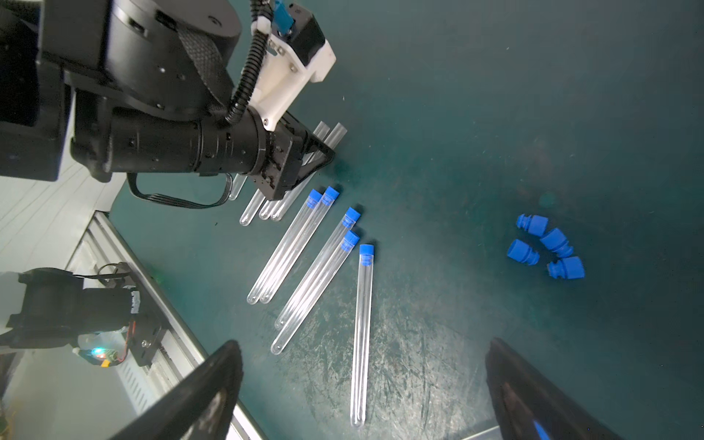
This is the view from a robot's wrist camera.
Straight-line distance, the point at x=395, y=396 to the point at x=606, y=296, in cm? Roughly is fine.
19 centimeters.
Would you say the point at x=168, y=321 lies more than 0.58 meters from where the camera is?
No.
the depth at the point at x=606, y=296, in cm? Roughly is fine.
19 centimeters.
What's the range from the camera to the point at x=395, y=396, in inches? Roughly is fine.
9 inches.
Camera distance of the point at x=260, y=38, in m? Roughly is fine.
0.15 meters.
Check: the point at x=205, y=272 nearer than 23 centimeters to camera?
No.
